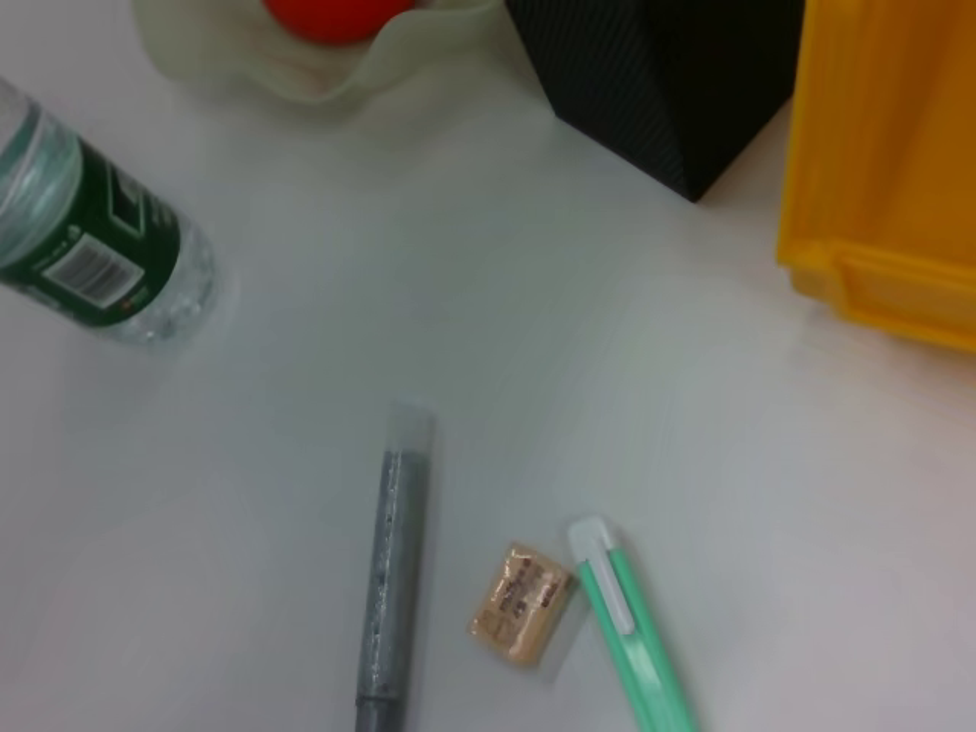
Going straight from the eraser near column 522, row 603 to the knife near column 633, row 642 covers 3.6 cm.
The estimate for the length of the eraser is 3.3 cm.
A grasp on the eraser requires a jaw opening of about 2.3 cm.
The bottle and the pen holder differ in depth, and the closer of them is the pen holder.
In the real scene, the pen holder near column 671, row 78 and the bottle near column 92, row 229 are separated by 19.9 cm, point to point.
